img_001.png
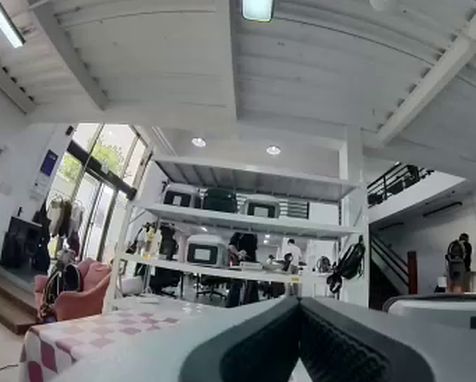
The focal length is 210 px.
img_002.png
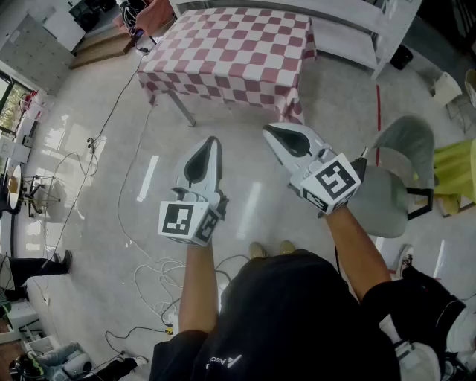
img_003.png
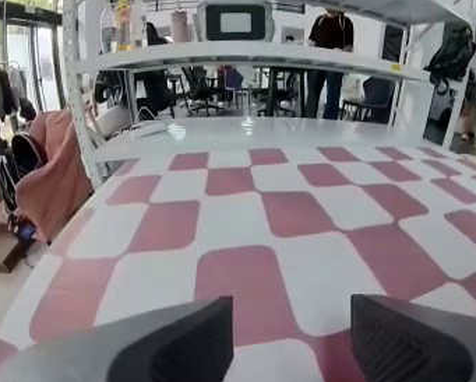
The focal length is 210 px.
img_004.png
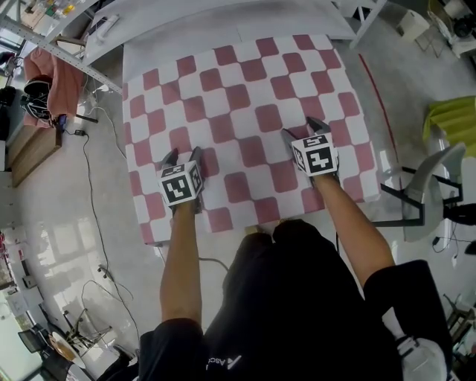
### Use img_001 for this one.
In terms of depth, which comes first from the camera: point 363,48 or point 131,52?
That's point 363,48.

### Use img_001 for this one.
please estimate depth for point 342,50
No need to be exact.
It's roughly 1.5 metres from the lens.

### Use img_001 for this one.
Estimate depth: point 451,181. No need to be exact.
Close to 2.7 metres.

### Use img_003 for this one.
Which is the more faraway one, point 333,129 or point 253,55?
Point 333,129 lies farther out.

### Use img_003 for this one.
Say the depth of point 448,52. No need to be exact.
Close to 0.7 metres.

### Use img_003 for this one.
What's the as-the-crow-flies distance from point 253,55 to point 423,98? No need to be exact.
1.4 metres or so.

